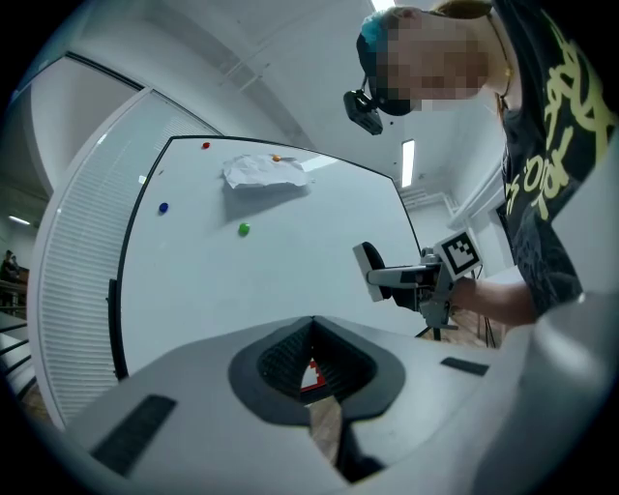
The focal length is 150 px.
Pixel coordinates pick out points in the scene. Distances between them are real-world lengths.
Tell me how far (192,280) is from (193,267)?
0.033 meters

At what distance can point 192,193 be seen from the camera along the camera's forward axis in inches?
13.86

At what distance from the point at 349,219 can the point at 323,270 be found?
230mm

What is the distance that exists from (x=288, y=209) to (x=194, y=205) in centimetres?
28.1

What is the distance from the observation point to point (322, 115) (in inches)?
61.11

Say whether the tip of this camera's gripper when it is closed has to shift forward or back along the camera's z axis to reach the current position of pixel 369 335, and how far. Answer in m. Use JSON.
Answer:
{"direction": "back", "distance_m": 0.036}

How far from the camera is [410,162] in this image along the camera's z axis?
67.26 inches

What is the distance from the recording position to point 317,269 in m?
0.420

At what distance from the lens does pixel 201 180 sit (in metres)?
0.374

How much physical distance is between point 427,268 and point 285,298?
1.028 feet

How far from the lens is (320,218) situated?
487mm

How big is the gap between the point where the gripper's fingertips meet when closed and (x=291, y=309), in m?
0.273

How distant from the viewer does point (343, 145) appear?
201.6cm

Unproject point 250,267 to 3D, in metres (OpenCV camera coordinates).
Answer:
(-0.150, 0.054, 0.353)

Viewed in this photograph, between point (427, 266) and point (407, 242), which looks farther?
point (407, 242)

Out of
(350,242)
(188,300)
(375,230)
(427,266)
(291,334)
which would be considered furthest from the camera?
(375,230)

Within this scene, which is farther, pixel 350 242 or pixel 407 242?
pixel 407 242

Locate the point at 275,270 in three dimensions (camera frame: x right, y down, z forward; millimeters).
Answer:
(-89, 64, 374)

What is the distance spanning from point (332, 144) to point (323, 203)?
2.085 meters

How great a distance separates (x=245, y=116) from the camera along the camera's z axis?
1163 millimetres

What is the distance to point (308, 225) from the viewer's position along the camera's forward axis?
459mm

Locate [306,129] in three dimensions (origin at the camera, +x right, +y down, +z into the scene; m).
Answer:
(-0.044, -1.644, 1.735)

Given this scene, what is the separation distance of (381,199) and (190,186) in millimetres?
790

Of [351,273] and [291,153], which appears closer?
[351,273]

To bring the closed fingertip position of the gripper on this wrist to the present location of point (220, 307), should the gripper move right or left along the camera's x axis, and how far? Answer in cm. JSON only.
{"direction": "left", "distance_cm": 21.5}

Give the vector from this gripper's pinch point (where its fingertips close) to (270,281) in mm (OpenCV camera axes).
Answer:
(-107, 39, 250)

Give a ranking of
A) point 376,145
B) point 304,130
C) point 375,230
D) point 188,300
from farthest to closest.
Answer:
point 376,145 > point 304,130 > point 375,230 > point 188,300
